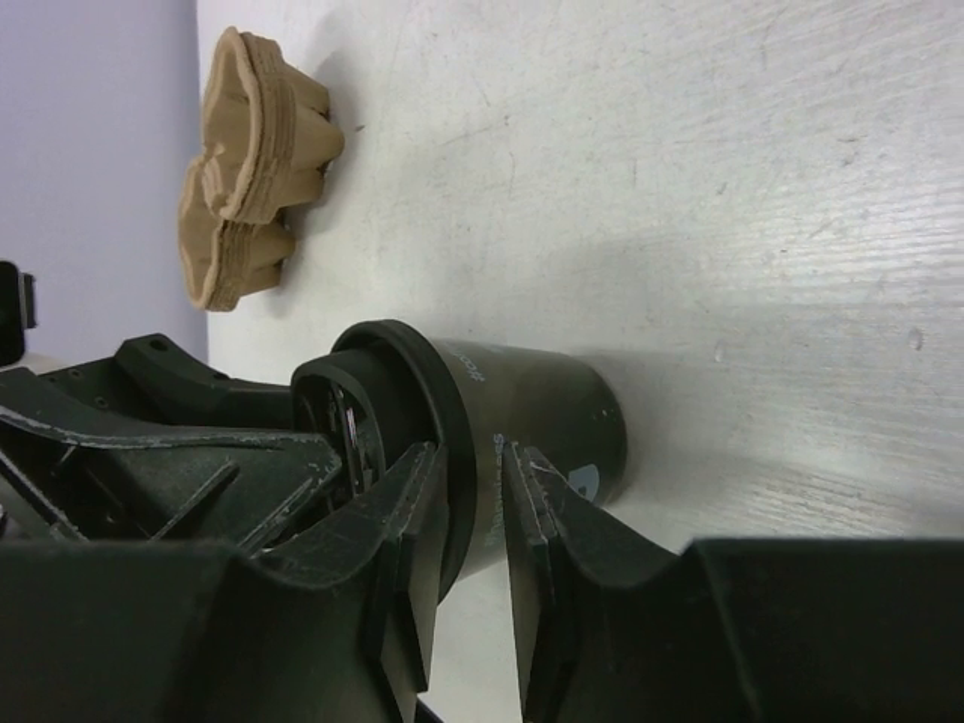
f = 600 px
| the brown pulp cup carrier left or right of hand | left |
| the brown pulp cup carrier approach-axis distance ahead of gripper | 9.5in |
